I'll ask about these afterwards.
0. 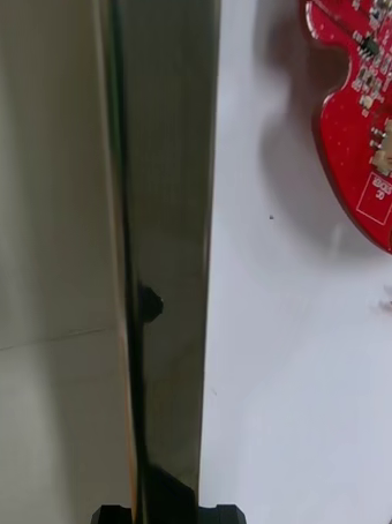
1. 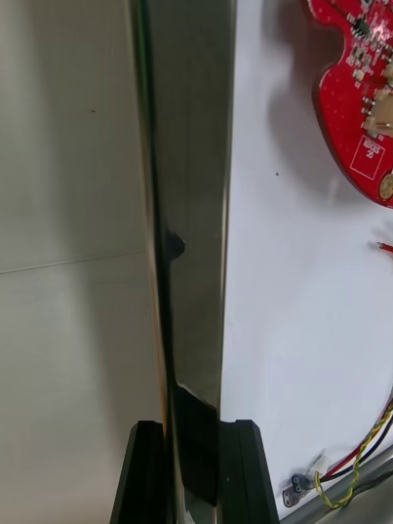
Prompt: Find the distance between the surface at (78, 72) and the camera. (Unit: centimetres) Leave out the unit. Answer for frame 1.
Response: 9.0

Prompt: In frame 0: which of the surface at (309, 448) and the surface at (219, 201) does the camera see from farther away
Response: surface at (309, 448)

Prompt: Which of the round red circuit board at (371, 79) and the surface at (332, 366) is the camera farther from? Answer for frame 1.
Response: surface at (332, 366)

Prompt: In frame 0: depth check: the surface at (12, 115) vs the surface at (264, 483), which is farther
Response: surface at (264, 483)

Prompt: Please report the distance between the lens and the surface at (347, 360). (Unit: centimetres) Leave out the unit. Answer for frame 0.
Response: 16.1

